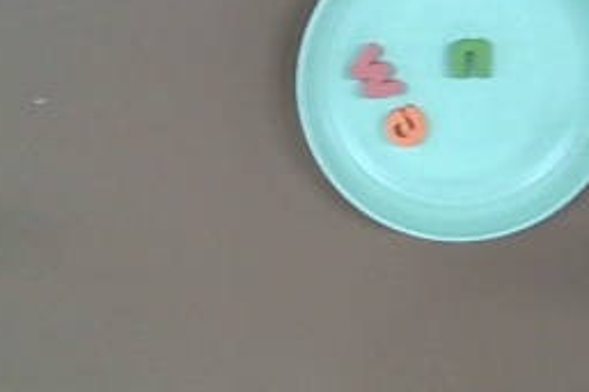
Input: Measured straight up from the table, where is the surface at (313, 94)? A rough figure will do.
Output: 0.02 metres
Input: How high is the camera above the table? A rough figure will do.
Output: 0.55 metres
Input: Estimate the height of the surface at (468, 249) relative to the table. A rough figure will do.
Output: 0.00 metres
